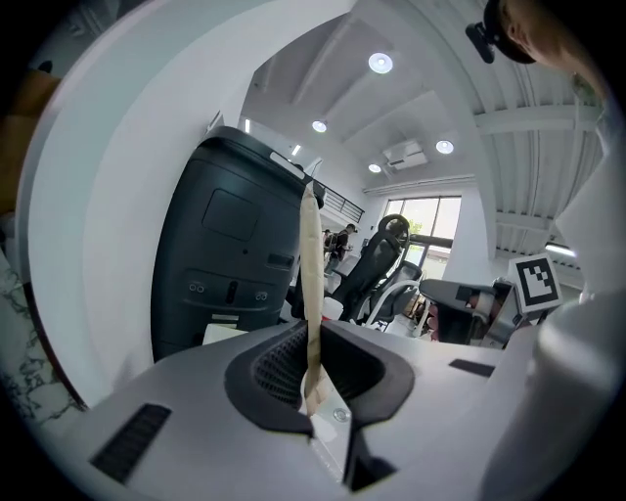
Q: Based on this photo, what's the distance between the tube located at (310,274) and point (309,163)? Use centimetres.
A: 644.7
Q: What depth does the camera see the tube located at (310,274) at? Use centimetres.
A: 10.5
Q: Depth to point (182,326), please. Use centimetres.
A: 37.7
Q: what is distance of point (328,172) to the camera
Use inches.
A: 215.6
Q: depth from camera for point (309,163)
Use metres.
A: 5.475
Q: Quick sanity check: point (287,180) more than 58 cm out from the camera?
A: No
